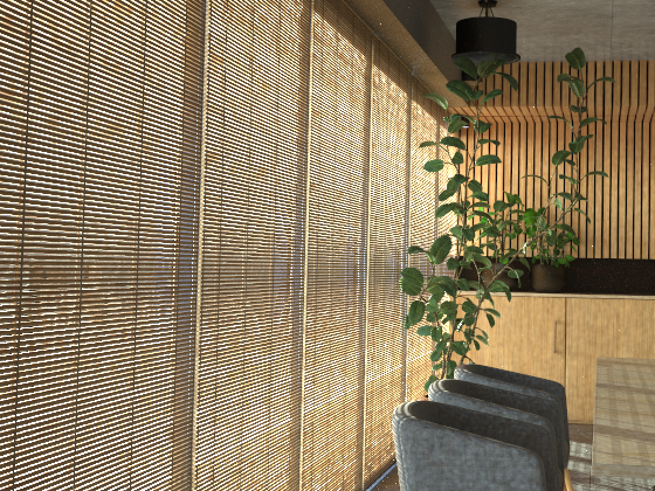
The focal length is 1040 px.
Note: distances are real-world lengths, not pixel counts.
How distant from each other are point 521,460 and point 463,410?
69 centimetres

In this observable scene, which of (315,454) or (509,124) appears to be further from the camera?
(509,124)

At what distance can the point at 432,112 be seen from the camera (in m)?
9.29

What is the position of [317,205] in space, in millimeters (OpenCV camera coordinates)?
(-51, -220, 5647)

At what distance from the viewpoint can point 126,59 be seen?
3430 mm

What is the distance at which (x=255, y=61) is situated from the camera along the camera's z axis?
4.62 m

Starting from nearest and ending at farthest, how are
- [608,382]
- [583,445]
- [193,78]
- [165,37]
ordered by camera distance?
1. [165,37]
2. [193,78]
3. [608,382]
4. [583,445]

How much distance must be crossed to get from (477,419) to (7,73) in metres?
2.62

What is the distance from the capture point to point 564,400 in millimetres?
6220

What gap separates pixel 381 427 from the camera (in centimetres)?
739

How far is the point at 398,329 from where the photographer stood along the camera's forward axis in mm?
7929

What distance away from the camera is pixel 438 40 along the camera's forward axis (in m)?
8.03

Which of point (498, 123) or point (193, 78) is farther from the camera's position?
point (498, 123)

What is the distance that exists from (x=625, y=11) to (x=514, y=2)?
88cm

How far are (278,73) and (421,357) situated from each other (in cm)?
451

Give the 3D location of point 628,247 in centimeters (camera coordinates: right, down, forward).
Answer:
(313, 2, 1055)

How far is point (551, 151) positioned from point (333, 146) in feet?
17.6

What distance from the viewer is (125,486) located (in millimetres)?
3476

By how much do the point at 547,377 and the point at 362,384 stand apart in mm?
3941

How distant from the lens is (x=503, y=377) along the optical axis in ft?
20.6

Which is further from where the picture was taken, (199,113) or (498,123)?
(498,123)

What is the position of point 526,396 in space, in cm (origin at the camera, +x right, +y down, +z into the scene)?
(105, 79, 539)

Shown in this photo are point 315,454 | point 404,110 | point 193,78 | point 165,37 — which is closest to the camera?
point 165,37
